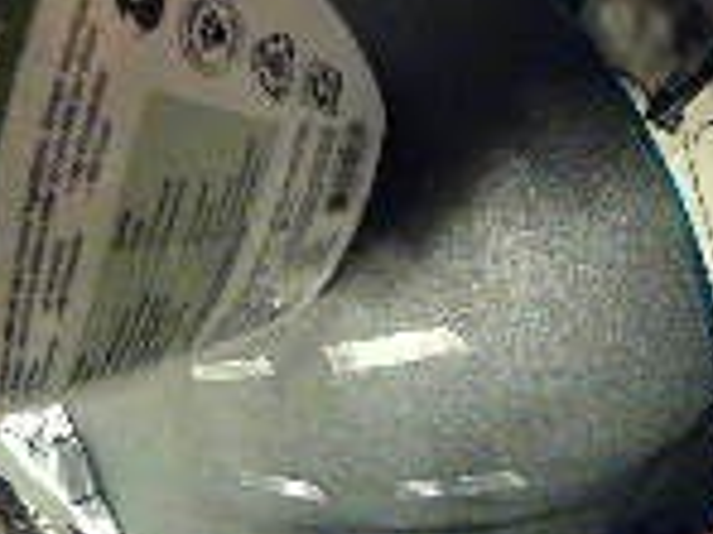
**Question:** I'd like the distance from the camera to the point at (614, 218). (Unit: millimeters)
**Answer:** 99 millimeters

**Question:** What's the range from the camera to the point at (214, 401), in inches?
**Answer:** 6.8 inches

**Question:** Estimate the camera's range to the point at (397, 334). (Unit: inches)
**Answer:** 5.1 inches

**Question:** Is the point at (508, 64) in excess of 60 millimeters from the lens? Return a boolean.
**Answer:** true

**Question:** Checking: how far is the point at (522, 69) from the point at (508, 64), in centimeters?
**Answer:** 0.5 centimeters

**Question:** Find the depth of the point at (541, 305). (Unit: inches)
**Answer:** 4.4 inches

